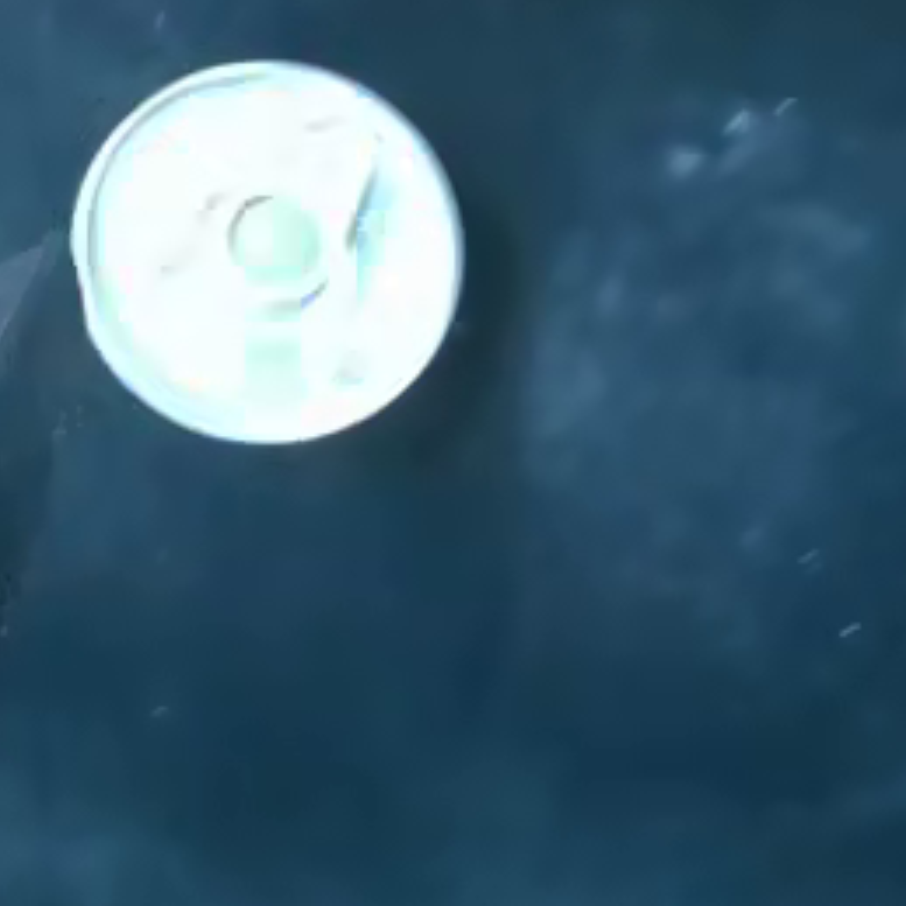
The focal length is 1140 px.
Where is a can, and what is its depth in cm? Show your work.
Location: (267, 250)
Endpoints: (231, 64), (306, 438)
Apparent span = sqrt((306 - 231)**2 + (438 - 64)**2) = 381 px
Physical span ~ 6.6 cm
Depth = focal length * physical span / apparent span = 1140 * 6.6 / 381 = 19.7 cm
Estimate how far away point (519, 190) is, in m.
0.225
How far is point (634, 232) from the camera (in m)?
0.226
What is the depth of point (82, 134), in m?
0.226
